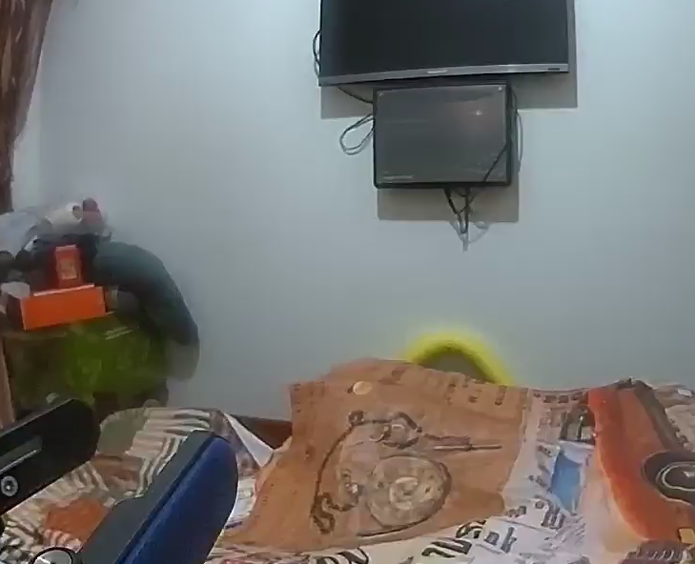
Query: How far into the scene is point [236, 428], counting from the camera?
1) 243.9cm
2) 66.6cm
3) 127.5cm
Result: 3
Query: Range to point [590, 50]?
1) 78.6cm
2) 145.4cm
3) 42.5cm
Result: 2
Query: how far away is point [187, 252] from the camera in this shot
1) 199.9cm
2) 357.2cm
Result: 1
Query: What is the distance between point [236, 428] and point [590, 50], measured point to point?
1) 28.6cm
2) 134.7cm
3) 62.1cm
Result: 2
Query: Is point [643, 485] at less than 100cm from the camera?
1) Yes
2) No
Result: 1
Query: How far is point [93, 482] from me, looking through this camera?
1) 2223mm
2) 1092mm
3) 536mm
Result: 2
